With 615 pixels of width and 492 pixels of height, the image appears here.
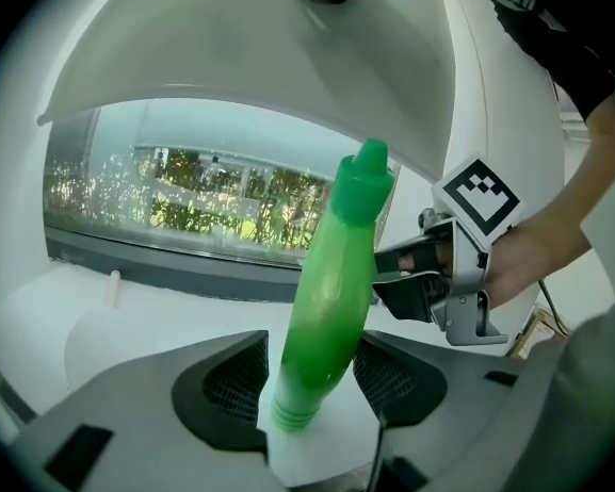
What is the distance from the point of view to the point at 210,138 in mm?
407

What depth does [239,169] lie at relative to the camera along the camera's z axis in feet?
1.504

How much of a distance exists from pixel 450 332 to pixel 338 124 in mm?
274

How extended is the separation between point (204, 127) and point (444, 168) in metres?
0.654

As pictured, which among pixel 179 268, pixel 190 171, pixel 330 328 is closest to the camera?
pixel 330 328

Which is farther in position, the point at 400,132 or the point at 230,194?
the point at 230,194

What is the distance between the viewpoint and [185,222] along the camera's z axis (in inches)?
17.95

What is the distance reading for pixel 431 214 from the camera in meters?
0.150

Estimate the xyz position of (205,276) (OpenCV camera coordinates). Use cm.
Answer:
(-20.1, 5.8, 28.3)

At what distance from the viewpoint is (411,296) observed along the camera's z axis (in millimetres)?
141

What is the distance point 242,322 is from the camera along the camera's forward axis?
0.258m

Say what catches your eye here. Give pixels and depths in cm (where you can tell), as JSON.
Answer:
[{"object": "large window", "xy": [229, 195]}, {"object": "cleaner bottle", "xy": [324, 313], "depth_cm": 6.8}]

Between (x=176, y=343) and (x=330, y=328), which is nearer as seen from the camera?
(x=330, y=328)

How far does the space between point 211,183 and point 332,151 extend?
396 mm

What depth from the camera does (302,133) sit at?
45.5 cm

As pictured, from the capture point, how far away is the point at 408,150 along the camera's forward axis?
0.746 feet

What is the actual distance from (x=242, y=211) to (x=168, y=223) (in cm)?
25.6

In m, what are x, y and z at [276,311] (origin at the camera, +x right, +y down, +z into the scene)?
(-0.062, 0.130, 0.303)
